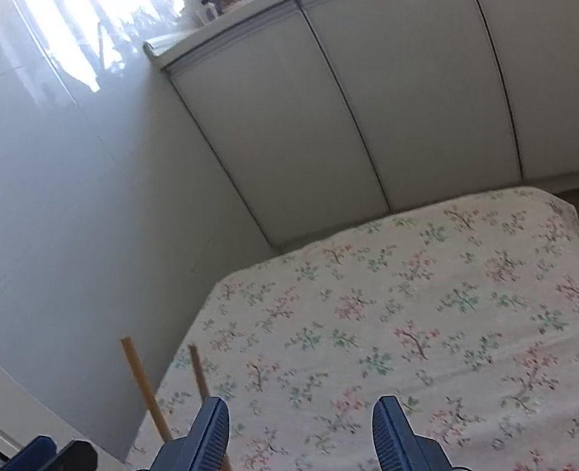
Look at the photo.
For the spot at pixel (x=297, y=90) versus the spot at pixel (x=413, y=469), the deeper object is the spot at pixel (x=297, y=90).
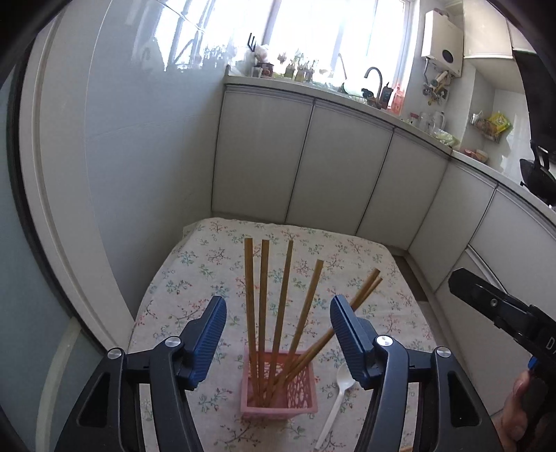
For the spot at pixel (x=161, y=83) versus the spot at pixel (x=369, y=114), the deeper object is the spot at pixel (x=369, y=114).
